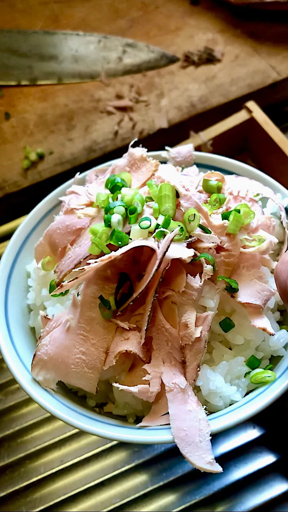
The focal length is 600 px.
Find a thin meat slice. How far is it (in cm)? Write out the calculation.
Position in the image: (188, 421)
Edges: (165, 364), (208, 472)
Size in pixels = √((208 - 165)² + (472 - 364)²) = 116 px
Real size ≈ 4.3 cm
Depth = focal length · real size / size in pixels = 600 · 4.3 / 116 = 22.2 cm
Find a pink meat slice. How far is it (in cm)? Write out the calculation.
Position in the image: (77, 340)
Edges: (53, 388), (110, 271)
Size in pixels = √((110 - 53)² + (388 - 271)²) = 130 px
Real size ≈ 5.2 cm
Depth = focal length · real size / size in pixels = 600 · 5.2 / 130 = 24.0 cm
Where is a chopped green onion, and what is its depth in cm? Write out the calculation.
Position in the image: (166, 199)
Edges: (165, 183), (171, 218)
Size in pixels = √((171 - 165)² + (218 - 183)²) = 36 px
Real size ≈ 1.5 cm
Depth = focal length · real size / size in pixels = 600 · 1.5 / 36 = 25.0 cm
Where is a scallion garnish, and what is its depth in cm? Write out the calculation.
Position in the image: (123, 289)
Edges: (118, 309), (126, 273)
Size in pixels = √((126 - 118)² + (309 - 273)²) = 37 px
Real size ≈ 1.5 cm
Depth = focal length · real size / size in pixels = 600 · 1.5 / 37 = 24.3 cm
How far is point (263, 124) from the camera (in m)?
0.325
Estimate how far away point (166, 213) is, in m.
0.248
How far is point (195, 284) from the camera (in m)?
0.238
